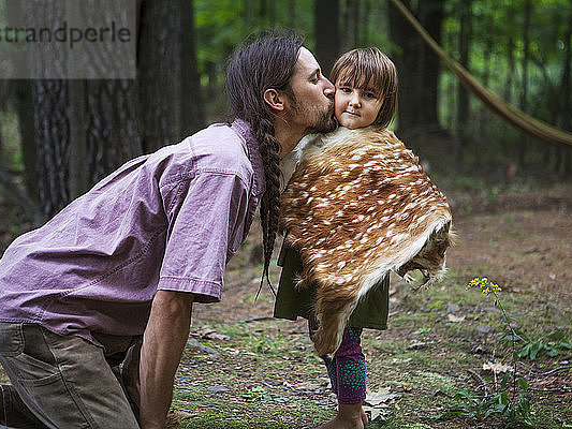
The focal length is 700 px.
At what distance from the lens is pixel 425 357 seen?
3.52 metres

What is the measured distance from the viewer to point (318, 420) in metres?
2.74

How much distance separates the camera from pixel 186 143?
2032mm

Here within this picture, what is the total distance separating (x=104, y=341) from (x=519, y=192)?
319 inches

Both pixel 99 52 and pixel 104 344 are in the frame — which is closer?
pixel 104 344

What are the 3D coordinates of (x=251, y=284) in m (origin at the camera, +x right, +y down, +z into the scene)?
(-0.25, 0.52, 5.19)

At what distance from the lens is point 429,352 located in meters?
3.61

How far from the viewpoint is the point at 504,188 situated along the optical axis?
992cm

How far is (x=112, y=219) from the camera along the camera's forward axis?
2078 mm

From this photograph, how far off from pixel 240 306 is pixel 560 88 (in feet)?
28.7

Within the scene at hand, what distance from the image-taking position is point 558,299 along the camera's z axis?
4293 millimetres

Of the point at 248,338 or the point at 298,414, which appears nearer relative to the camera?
the point at 298,414

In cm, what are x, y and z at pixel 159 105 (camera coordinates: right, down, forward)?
(-96, -82, 534)

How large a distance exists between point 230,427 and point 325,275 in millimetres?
730

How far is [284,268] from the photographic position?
8.49 ft

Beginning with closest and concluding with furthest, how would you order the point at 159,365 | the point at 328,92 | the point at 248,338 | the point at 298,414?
1. the point at 159,365
2. the point at 328,92
3. the point at 298,414
4. the point at 248,338

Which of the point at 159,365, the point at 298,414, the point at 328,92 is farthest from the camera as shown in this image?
the point at 298,414

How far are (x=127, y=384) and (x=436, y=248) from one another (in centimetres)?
118

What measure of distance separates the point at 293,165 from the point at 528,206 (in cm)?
612

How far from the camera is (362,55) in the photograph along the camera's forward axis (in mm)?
2528

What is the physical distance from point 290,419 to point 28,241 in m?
1.21

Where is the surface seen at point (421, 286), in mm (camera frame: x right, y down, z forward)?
(483, 259, 2509)
